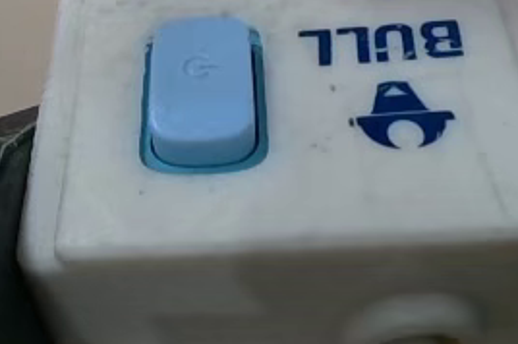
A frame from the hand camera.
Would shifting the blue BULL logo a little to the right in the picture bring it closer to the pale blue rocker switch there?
no
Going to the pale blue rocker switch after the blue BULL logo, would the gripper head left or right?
left
